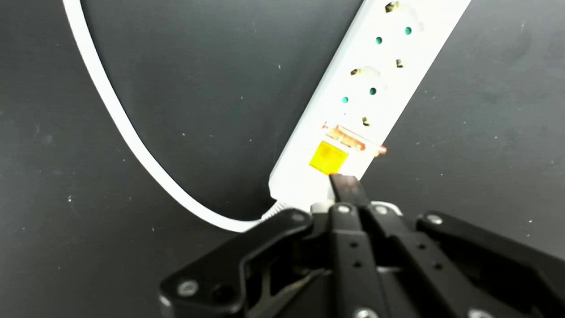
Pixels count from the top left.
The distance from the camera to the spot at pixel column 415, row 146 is 10.0 inches.
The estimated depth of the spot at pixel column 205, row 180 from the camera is 10.0 inches.
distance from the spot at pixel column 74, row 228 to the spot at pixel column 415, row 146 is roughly 10.9 inches
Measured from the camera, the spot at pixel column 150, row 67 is 8.9 inches away.
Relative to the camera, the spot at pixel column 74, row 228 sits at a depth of 10.3 inches.
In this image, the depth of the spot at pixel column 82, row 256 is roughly 10.6 inches.
